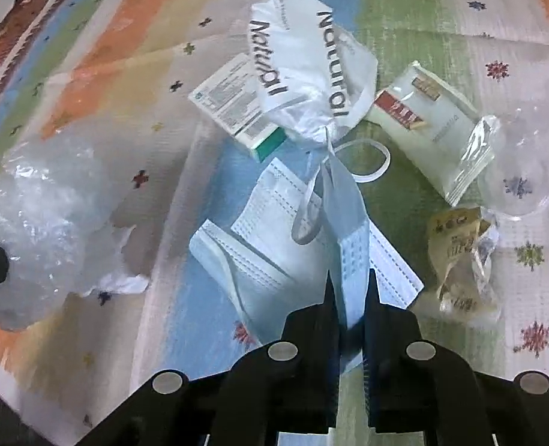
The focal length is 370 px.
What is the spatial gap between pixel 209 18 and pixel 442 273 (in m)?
0.415

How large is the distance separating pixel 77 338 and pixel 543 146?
435 millimetres

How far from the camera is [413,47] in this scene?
308 mm

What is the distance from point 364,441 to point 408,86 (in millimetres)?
258

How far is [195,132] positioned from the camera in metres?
0.342

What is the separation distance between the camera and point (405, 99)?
258 millimetres

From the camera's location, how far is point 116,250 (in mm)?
277

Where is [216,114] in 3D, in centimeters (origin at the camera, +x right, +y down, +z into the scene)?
(-5.3, -9.3, 31.1)

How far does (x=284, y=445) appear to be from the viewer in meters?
0.209

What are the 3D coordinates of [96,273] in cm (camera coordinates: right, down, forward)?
(-14.3, 4.2, 26.8)

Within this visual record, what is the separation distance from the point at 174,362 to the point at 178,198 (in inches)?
5.43

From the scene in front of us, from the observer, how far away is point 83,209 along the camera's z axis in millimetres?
150

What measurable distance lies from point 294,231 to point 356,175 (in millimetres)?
134

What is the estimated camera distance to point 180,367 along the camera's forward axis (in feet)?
0.819

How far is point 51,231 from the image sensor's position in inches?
5.71

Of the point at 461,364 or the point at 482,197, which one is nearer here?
the point at 461,364

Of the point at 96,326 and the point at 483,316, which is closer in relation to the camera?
the point at 483,316

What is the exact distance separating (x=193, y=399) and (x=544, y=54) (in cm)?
39.5

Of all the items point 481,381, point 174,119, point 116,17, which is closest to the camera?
point 481,381

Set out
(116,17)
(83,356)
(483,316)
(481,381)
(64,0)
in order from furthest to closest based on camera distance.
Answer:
(64,0), (116,17), (83,356), (483,316), (481,381)

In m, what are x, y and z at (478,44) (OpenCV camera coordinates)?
(0.195, -0.176, 0.290)

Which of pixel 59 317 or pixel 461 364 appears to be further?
pixel 59 317

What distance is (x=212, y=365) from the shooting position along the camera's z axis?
244mm
